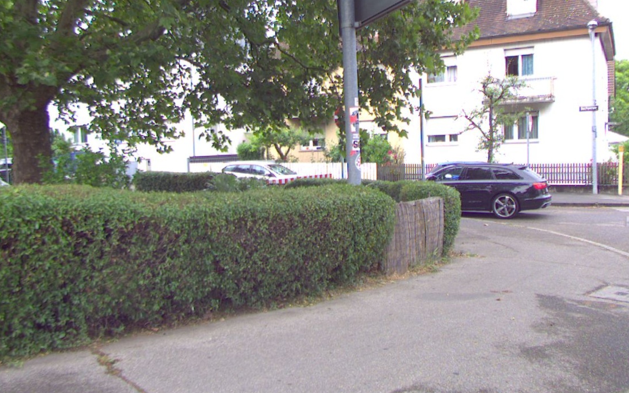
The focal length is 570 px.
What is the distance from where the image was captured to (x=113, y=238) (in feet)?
13.0

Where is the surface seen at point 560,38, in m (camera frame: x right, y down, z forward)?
(10.88, -6.75, 25.05)

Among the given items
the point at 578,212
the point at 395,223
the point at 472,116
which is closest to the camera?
the point at 395,223

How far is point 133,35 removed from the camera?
8642mm

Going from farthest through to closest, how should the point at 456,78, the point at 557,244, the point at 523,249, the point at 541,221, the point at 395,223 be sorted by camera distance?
the point at 456,78
the point at 541,221
the point at 557,244
the point at 523,249
the point at 395,223

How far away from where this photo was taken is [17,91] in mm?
8841

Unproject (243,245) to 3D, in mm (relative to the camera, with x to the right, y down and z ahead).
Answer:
(-613, 400, 4907)

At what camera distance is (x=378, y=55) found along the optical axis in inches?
363

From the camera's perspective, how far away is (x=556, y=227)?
13.0 metres

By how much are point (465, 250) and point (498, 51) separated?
19.9 metres

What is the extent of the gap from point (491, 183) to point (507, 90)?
30.2ft

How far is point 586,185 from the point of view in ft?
70.7

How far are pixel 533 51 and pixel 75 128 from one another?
67.8ft

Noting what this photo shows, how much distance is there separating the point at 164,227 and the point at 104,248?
52cm

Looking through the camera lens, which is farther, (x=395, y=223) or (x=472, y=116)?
(x=472, y=116)

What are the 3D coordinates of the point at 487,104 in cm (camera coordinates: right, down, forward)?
(717, -369, 2348)

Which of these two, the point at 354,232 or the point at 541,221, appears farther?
the point at 541,221

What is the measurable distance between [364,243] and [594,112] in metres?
22.2

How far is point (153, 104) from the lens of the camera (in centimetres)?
1225

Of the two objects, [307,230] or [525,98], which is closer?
[307,230]

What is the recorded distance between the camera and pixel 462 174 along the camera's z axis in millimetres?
15840

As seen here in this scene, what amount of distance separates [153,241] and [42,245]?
79 centimetres

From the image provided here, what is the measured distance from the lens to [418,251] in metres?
7.31
